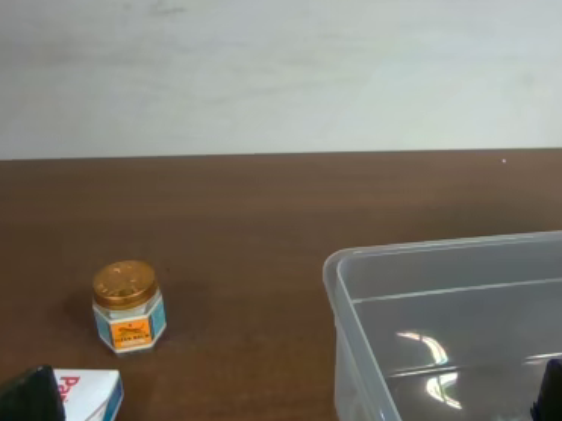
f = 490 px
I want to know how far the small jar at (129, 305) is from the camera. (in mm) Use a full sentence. The camera sees the small jar at (129, 305) at a depth of 305 millimetres.
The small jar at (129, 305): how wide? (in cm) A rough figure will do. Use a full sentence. The real-world width of the small jar at (129, 305) is close to 4 centimetres.
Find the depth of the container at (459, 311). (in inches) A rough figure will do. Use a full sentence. From the viewpoint of this photo, the container at (459, 311) is 12 inches away.
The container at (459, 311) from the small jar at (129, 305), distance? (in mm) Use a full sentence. Between the container at (459, 311) and the small jar at (129, 305), the distance is 202 millimetres.
